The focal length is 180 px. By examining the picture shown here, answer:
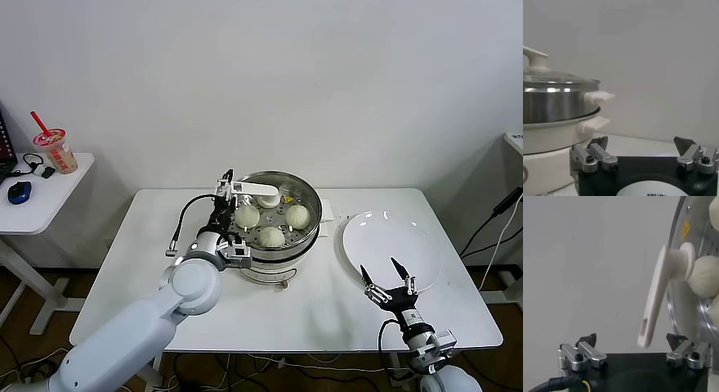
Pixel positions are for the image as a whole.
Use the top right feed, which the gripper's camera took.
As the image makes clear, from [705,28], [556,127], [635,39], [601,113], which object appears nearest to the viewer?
[556,127]

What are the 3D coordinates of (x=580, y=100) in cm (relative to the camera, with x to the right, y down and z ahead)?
(-8.1, 0.6, 36.6)

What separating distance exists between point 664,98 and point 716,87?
0.18 metres

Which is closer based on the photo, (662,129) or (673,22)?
(673,22)

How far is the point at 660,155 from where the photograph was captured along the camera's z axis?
1.739 feet

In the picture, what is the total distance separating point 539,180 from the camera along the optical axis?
335 millimetres

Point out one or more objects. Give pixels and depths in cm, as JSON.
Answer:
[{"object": "steamer", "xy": [525, 122], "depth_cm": 31.5}]

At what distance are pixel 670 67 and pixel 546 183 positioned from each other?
19.82 inches

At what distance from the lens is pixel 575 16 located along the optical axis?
70.8 centimetres

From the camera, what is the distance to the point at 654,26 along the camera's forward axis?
0.62m

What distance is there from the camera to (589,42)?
70.3 cm

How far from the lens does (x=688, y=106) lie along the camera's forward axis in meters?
0.62

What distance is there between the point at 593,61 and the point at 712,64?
43.8 centimetres

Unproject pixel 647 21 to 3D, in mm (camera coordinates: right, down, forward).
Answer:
(97, -273, 629)

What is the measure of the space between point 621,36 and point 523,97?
0.46 metres

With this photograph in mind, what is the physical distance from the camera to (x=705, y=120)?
61.0 centimetres

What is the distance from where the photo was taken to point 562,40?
73.6 cm

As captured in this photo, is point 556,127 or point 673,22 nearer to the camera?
point 556,127
